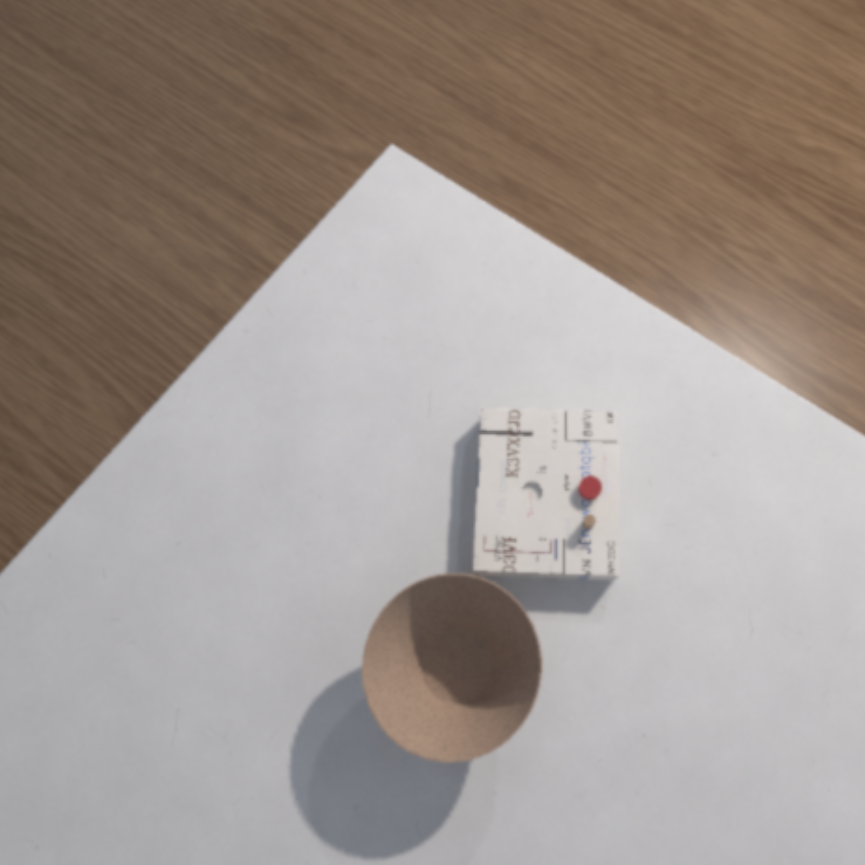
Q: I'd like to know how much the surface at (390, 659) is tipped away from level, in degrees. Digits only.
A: 59
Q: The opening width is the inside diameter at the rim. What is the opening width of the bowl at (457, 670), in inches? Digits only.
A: 4.3
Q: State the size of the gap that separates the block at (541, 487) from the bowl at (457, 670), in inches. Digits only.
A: 0.8
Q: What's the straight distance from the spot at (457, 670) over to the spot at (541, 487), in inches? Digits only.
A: 5.4
